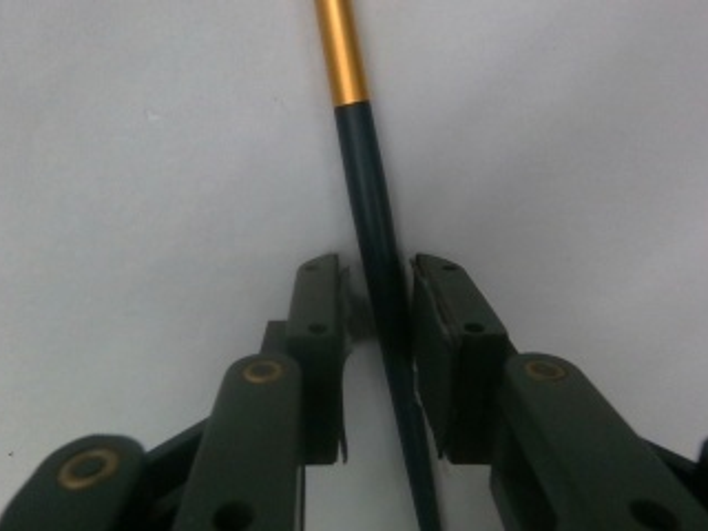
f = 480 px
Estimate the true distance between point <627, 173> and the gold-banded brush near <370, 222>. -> 2.3 inches.
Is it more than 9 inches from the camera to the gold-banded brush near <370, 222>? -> No.
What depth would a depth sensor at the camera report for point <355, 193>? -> 4.0 inches.
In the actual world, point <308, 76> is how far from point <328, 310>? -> 2.1 inches.
